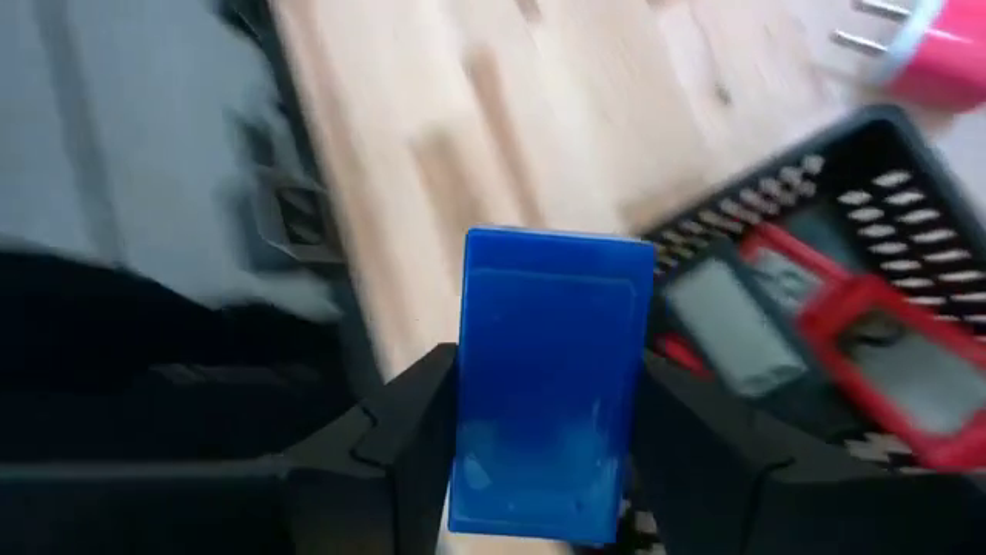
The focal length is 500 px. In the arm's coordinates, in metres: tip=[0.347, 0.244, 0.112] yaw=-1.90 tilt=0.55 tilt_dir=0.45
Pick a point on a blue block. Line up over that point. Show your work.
Blue block: at (553, 378)
Going straight down, the gripper lands at: (542, 365)
Offset right in the picture ≈ 0.007 m
Offset up in the picture ≈ 0.000 m
Picture right, in the arm's axes = (cos(yaw), sin(yaw)) = (cos(-1.90), sin(-1.90)) = (-0.323, -0.946)
Picture up, in the arm's axes = (-sin(yaw), cos(yaw)) = (0.946, -0.323)
Move = offset right * picture right + offset up * picture up = 0.007 * (-0.323, -0.946) + 0.000 * (0.946, -0.323) = (-0.002, -0.007) m
Target = tip + move = (0.347, 0.244) + (-0.002, -0.007) = (0.345, 0.237) m
Length of the move = sqrt((-0.002)^2 + (-0.007)^2) = 0.007 m
Lined up before the move (within 0.02 m)? 0.007 < 0.02, so yes
